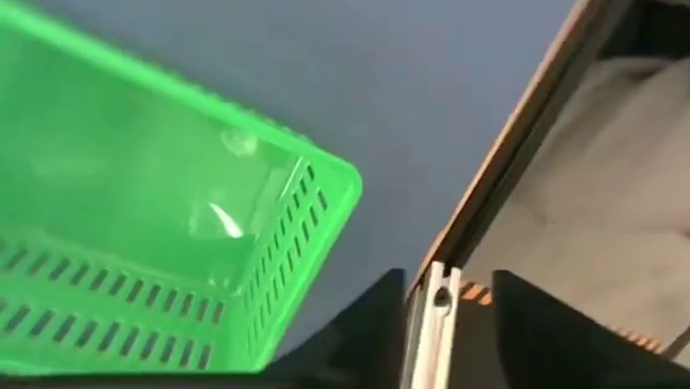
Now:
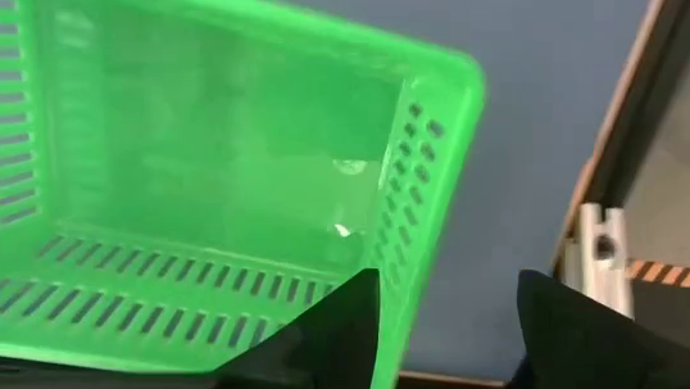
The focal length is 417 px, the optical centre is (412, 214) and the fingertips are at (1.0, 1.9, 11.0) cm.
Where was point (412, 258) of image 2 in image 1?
[285, 293]
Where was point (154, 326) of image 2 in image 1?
[45, 331]
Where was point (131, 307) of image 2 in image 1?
[19, 309]
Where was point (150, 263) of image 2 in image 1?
[41, 266]
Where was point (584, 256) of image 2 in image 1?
[426, 301]
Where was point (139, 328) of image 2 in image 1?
[28, 331]
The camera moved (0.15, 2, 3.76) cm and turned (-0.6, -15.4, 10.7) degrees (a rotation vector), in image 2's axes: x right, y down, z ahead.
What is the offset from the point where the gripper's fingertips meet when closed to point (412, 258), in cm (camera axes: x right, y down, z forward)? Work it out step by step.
Match in image 1: (285, 293)
Lens distortion: small
Without the rotation = (285, 293) rotated by (0.6, 15.4, -10.7) degrees = (416, 297)
Parallax in y = 297 − 258 = 39 px
Pixels from centre = 297 − 214 = 83 px
Depth = (focal length × move down − pixels from centre × move ahead) ÷ parallax = (417 × 2 − 83 × 3.76) ÷ 39 = (834 − 312.08) ÷ 39 = 521.92 ÷ 39 = 13.4 cm
Right of the camera = (x − centre x) × depth ÷ focal length = (412 − 412) × 13.4 ÷ 417 = 0.0 cm
Down from the camera = (y − centre y) × depth ÷ focal length = (258 − 214) × 13.4 ÷ 417 = 1.4 cm
From the fingertips = (right, down, depth) − fingertips = (0.0, 1.4, 13.4) − (1.0, 1.9, 11.0) = (-1.0, -0.5, 2.4) cm
Between the fingers? no
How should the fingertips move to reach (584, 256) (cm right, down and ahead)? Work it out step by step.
Match in image 1: (426, 301)
Lens distortion: small
Without the rotation = (426, 301) rotated by (0.6, 15.4, -10.7) degrees = (558, 286)
Parallax in y = 286 − 256 = 30 px
Pixels from centre = 286 − 214 = 72 px
Depth = (focal length × move down − pixels from centre × move ahead) ÷ parallax = (417 × 2 − 72 × 3.76) ÷ 30 = (834 − 270.72) ÷ 30 = 563.28 ÷ 30 = 18.8 cm
Right of the camera = (x − centre x) × depth ÷ focal length = (584 − 412) × 18.8 ÷ 417 = 7.8 cm
Down from the camera = (y − centre y) × depth ÷ focal length = (256 − 214) × 18.8 ÷ 417 = 1.9 cm
From the fingertips = (right, down, depth) − fingertips = (7.8, 1.9, 18.8) − (1.0, 1.9, 11.0) = (6.8, 0.0, 7.8) cm
Between the fingers? no
